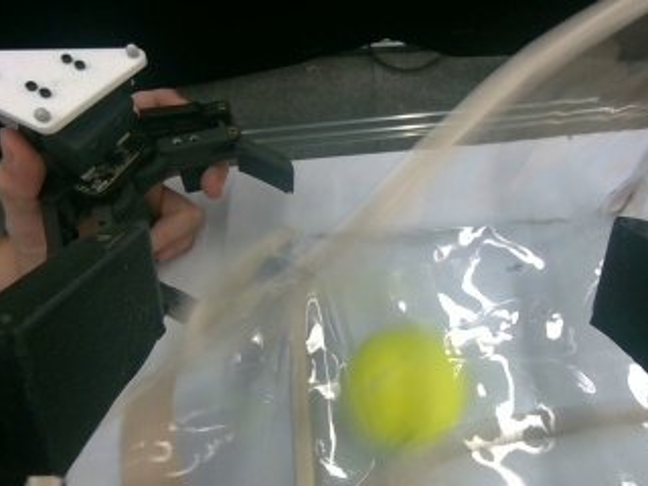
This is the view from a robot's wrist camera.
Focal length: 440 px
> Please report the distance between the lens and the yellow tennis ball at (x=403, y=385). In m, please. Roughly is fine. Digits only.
0.27
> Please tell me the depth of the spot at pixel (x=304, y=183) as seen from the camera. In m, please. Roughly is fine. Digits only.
0.36
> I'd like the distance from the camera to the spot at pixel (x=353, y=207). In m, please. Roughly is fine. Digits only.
0.34
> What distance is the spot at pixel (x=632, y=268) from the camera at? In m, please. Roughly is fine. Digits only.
0.08
